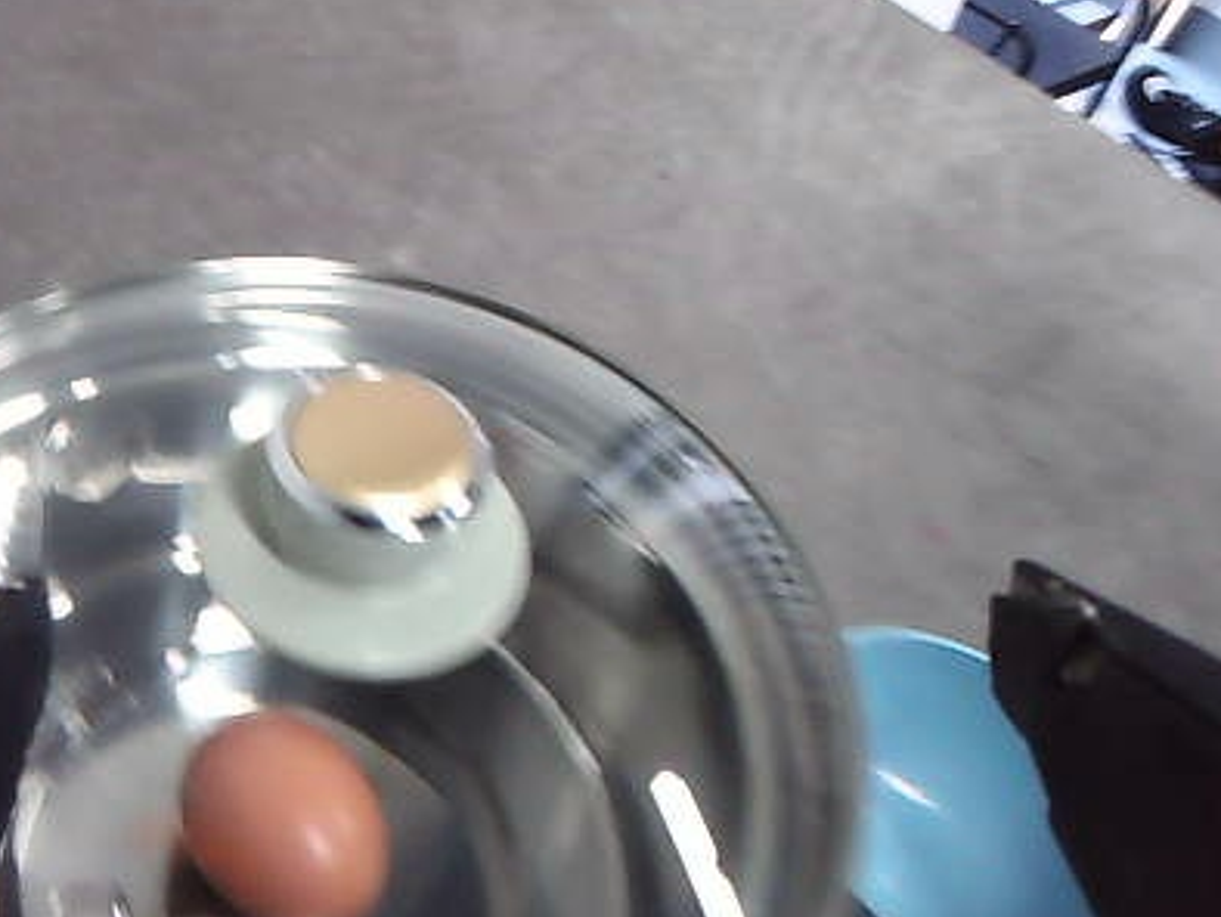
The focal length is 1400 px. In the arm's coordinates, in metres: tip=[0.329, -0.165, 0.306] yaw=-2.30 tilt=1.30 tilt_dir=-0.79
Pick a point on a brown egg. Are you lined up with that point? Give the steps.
Brown egg: pixel (283, 828)
Going straight down, the gripper lands: below the image
Gap right in the image ≈ -0.015 m
Gap up in the image ≈ 0.111 m
Image right, in the arm's axes = (cos(yaw), sin(yaw)) = (cos(-2.30), sin(-2.30)) = (-0.666, -0.746)
Image up, in the arm's axes = (-sin(yaw), cos(yaw)) = (0.746, -0.666)
Move = gap right × image right + gap up × image up = -0.015 × (-0.666, -0.746) + 0.111 × (0.746, -0.666) = (0.093, -0.063) m
Target = tip + move = (0.329, -0.165) + (0.093, -0.063) = (0.422, -0.228) m
Length of the move = √(0.093² + (-0.063)²) = 0.112 m
Lined up (within 0.02 m)? 0.112 ≥ 0.02, so no
